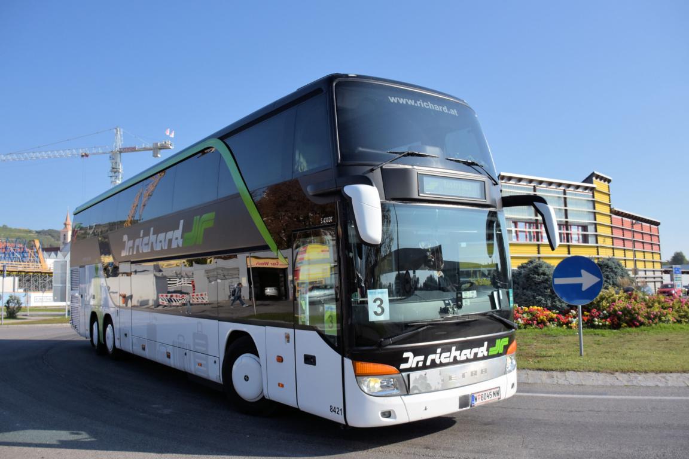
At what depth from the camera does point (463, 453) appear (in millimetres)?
5188

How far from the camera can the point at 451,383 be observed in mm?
5520

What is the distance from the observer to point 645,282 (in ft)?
121

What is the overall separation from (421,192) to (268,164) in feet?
7.48

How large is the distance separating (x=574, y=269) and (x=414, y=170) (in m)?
5.92

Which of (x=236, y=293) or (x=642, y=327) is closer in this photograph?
(x=236, y=293)

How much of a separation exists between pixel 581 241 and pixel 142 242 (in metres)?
27.1

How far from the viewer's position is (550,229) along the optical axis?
260 inches

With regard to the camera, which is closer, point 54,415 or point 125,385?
point 54,415

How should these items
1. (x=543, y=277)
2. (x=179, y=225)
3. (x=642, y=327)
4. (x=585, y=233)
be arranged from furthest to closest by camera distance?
(x=585, y=233), (x=543, y=277), (x=642, y=327), (x=179, y=225)

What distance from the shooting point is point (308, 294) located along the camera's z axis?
231 inches

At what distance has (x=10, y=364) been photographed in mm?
12586

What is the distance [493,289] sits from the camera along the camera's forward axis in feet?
20.0

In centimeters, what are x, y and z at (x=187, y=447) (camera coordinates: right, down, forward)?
(-175, 244, 574)

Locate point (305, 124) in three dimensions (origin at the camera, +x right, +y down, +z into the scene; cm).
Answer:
(-48, -127, 624)

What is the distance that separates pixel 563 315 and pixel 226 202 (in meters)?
12.0

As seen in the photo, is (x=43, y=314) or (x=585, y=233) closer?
(x=585, y=233)

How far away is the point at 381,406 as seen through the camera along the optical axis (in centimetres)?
509

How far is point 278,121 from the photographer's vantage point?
686 centimetres

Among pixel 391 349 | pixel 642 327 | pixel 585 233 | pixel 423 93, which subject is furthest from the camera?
pixel 585 233

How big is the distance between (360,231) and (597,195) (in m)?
32.1

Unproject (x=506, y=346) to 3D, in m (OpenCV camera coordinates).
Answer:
(1.93, 1.40, 6.14)

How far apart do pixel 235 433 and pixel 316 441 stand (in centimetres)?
113
